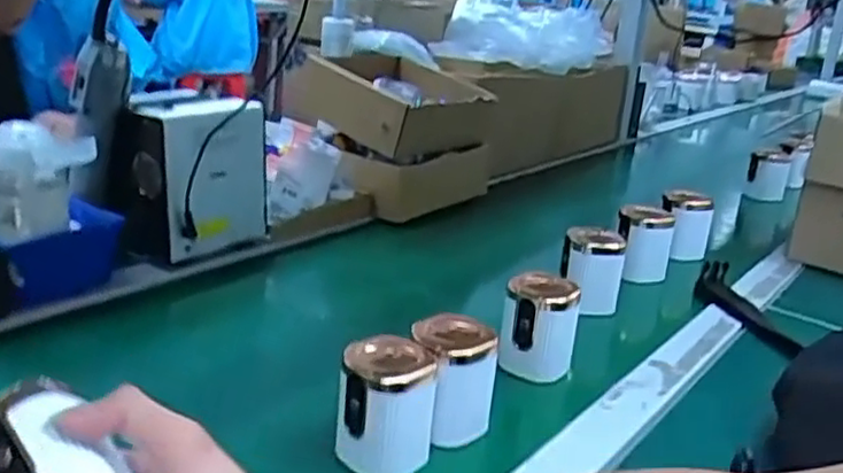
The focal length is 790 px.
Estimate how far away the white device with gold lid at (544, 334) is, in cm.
63.6
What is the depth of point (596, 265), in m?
0.750
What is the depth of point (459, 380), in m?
0.516
